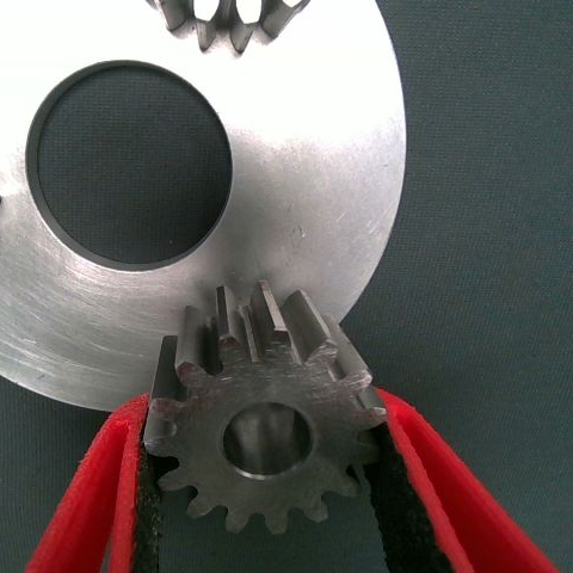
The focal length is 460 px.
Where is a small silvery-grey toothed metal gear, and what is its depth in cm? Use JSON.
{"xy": [300, 376], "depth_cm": 7.5}
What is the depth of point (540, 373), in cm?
14.1
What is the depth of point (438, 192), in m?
0.122
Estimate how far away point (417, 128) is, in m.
0.116
